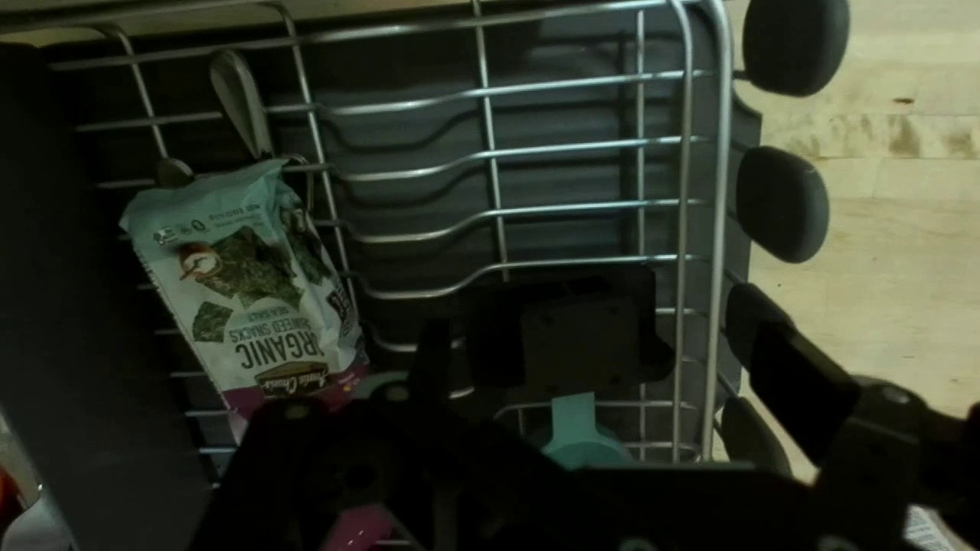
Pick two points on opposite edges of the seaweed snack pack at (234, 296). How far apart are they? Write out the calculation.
Actual size ~ 8.4 cm
Edge pixels: (176, 323), (328, 254)
Size in pixels = sqrt((328 - 176)**2 + (323 - 254)**2) = 167 px
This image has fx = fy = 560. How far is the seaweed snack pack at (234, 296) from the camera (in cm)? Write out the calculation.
Distance = focal length * actual size / size in pixels = 560 * 8.4 / 167 = 28.2 cm
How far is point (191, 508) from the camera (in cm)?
36.6
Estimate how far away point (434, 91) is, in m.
0.287
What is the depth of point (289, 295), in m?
0.267
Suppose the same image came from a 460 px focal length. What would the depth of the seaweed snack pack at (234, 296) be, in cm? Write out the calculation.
Distance = focal length * actual size / size in pixels = 460 * 8.4 / 167 = 23.1 cm
